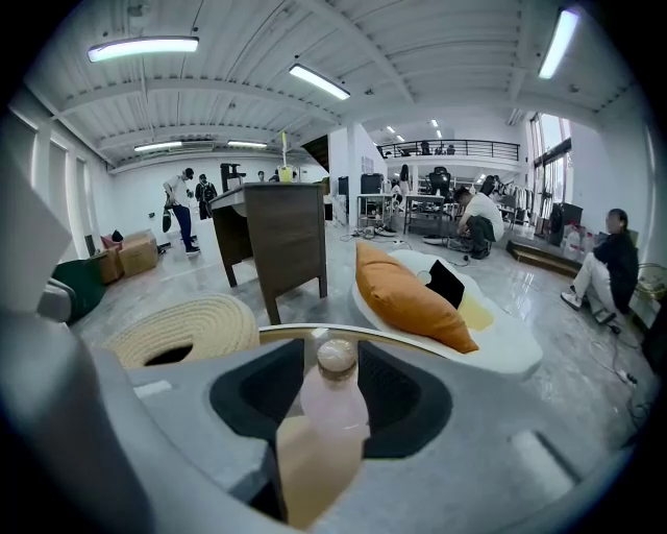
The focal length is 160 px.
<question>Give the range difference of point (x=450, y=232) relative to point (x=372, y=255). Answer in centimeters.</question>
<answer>About 184.0 cm.</answer>
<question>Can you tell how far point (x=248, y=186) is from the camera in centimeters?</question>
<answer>Point (x=248, y=186) sits about 53.6 cm away.</answer>
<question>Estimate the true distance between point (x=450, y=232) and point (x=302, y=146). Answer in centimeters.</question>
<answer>Roughly 510.7 cm in a straight line.</answer>
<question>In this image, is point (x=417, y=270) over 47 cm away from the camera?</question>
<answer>yes</answer>
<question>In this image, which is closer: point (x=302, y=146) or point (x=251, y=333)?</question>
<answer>Going with point (x=251, y=333).</answer>
